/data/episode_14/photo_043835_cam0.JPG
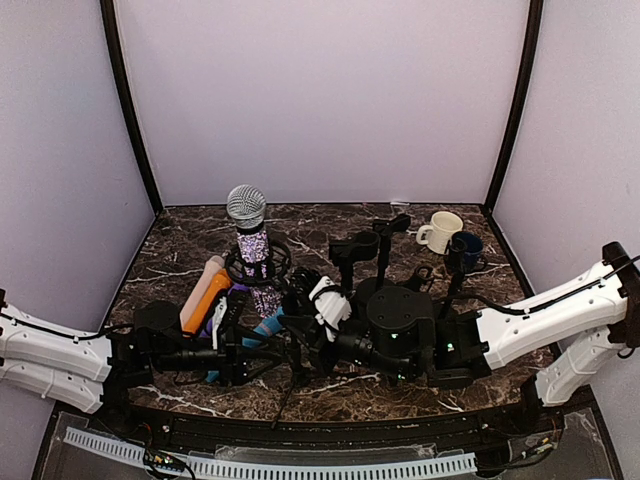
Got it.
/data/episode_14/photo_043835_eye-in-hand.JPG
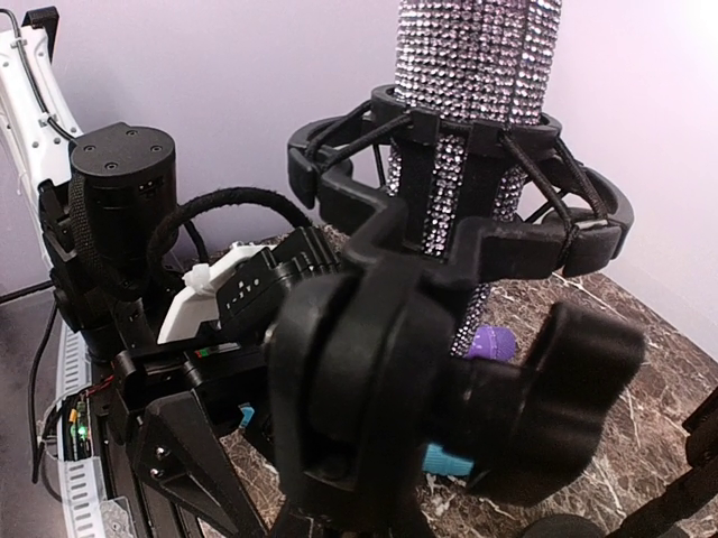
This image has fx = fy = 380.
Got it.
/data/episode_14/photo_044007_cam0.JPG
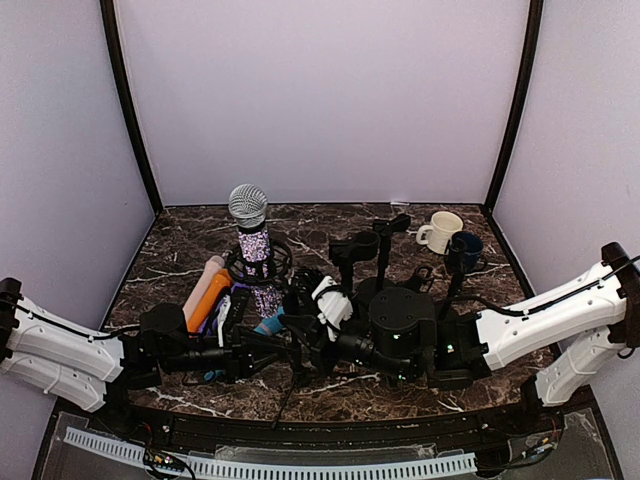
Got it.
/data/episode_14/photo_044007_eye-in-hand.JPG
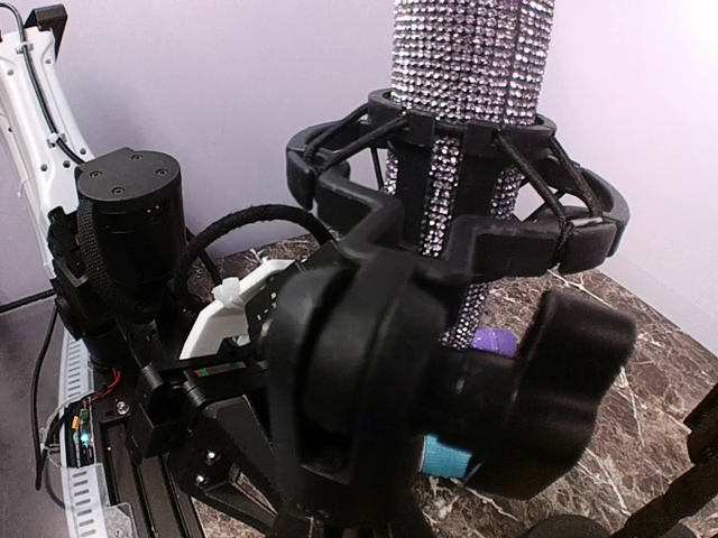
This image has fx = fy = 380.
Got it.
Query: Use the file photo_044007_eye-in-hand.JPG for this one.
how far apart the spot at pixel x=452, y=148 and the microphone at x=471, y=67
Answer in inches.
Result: 0.8 inches.
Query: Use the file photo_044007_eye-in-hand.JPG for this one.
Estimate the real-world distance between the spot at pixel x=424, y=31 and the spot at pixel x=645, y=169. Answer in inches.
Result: 25.1 inches.
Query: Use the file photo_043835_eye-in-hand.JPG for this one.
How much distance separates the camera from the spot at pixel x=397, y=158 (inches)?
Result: 4.0 inches.
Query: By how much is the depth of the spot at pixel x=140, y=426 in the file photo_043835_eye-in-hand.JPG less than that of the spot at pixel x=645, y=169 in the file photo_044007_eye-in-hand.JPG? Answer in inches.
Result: 13.5 inches.
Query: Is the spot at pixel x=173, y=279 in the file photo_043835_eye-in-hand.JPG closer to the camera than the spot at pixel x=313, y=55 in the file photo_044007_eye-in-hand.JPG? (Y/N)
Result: Y.
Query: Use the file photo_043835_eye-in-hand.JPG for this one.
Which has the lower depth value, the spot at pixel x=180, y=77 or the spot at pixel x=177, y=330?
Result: The spot at pixel x=177, y=330.
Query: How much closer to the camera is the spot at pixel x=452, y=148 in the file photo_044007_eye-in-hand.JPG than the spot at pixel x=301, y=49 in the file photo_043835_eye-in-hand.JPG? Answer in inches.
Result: 17.6 inches.
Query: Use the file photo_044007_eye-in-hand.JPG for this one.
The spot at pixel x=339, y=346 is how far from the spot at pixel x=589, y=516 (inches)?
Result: 15.2 inches.
